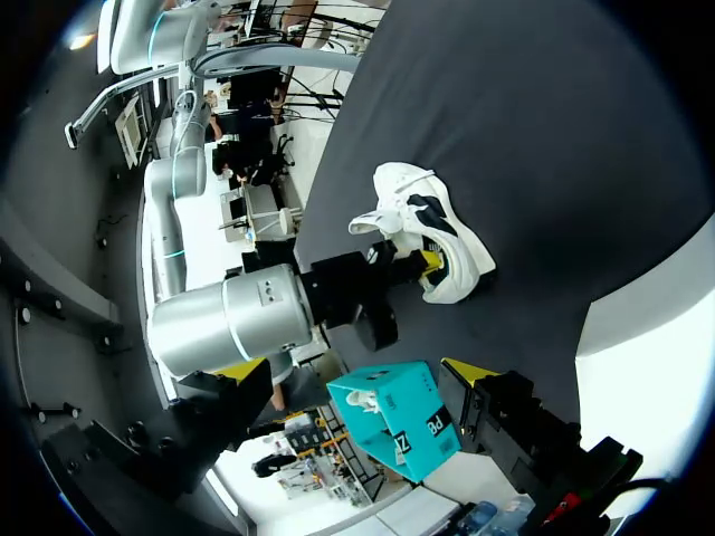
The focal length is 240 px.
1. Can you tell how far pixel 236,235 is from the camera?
About 3.394 m.
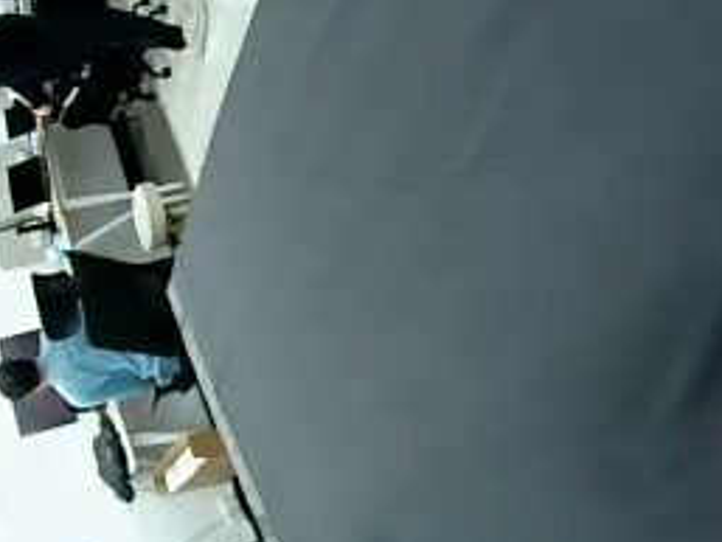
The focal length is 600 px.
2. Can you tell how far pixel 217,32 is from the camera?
About 2.582 m.
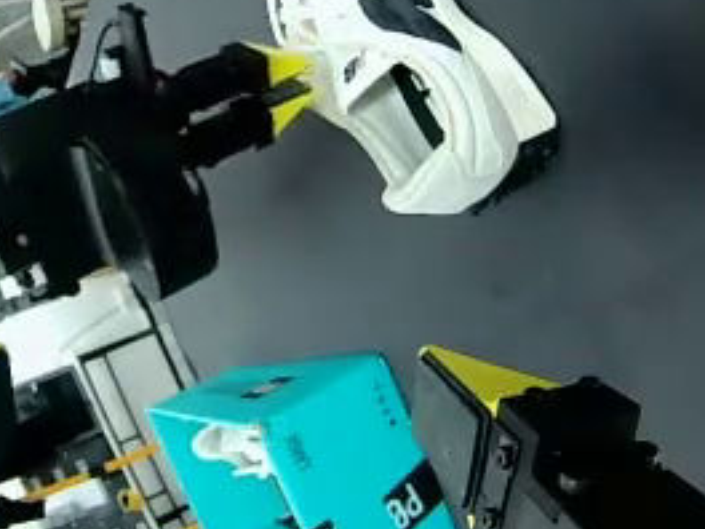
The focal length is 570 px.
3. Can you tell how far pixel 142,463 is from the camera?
About 3.164 m.
